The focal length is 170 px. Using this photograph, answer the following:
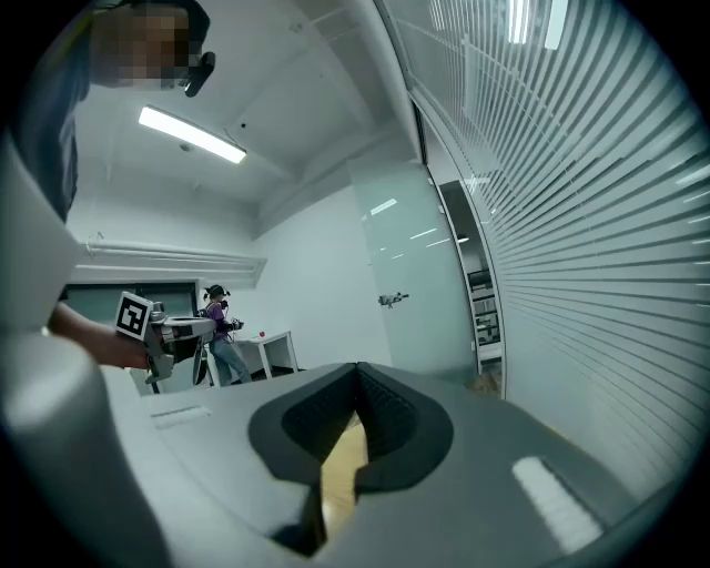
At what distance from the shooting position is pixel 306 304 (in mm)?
2354

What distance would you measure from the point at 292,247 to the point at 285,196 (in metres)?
1.00

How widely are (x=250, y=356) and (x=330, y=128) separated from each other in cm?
378.5

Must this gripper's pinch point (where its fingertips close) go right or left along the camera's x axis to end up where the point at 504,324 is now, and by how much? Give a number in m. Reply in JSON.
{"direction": "right", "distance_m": 0.709}

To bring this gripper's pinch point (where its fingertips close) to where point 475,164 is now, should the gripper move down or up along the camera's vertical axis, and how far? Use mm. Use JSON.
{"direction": "up", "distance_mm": 538}

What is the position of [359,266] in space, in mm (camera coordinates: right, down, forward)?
(40, -182, 2012)

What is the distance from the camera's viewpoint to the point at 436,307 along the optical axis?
4.469ft

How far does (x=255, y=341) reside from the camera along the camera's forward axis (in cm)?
206.4

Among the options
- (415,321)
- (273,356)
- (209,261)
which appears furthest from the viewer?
(273,356)

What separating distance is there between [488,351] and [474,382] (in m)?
0.47

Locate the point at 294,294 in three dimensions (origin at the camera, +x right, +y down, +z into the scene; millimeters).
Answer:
(-943, 193, 2448)

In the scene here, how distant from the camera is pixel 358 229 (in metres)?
2.01

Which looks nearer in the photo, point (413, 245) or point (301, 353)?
point (413, 245)

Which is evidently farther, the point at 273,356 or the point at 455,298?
the point at 273,356

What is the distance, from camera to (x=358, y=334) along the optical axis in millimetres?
2025

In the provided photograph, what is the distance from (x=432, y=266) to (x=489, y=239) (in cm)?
76.9

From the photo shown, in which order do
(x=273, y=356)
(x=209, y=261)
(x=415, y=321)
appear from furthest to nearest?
(x=273, y=356) > (x=209, y=261) > (x=415, y=321)

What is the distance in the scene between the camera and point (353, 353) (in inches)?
81.03

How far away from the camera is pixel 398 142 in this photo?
1.85 meters

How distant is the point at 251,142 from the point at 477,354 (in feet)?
12.46

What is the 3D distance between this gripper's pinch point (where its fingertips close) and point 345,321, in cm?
204.5

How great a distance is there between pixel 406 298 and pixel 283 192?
2781 mm

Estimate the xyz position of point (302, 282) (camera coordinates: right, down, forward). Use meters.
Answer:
(-0.796, 0.007, 2.383)

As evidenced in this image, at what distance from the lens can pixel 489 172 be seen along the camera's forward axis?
17.53 inches

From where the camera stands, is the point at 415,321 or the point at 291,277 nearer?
the point at 415,321

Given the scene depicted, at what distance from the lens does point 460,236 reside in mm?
1815

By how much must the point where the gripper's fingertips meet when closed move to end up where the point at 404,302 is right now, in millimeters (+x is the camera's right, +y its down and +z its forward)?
(386, 110, 1191)
